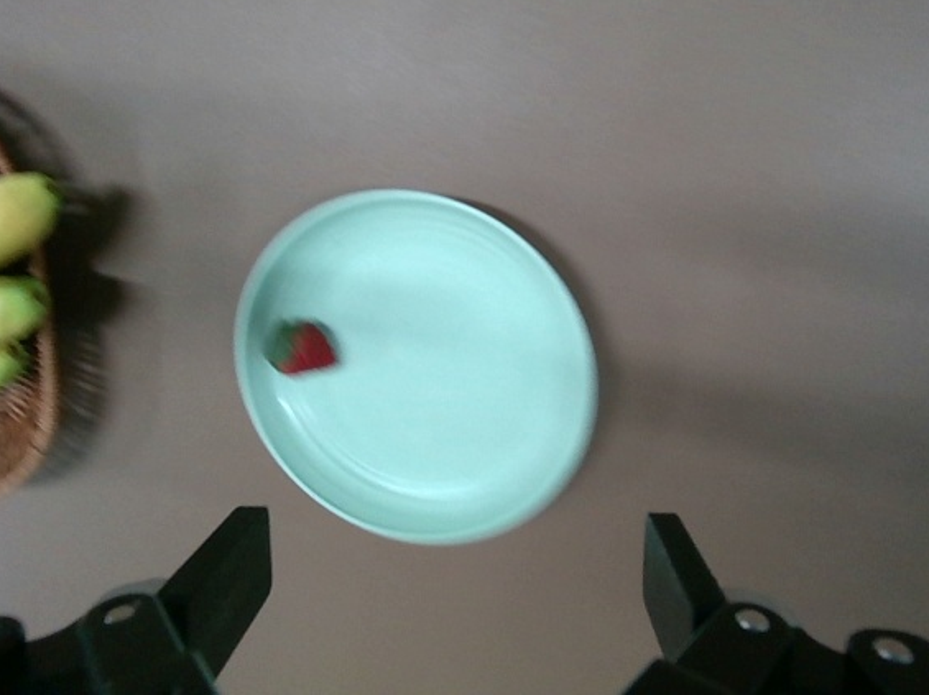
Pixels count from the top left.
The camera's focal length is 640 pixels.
A slot cut to match the width of the plate located at <448, 428> is used for the red strawberry located at <301, 349>. Is the slot too wide or too narrow for it?
too wide

Is a right pan the correct fix for the red strawberry located at <301, 349> being off-centre?
no

If a lidar swept both from the same distance, which of the plate located at <448, 428> or the red strawberry located at <301, 349> would it hit with fewer beams?
the red strawberry

If a grasp were aimed at the exact centre of this view, on which side of the wicker basket located at <12, 423> would the gripper close, left or right?
right

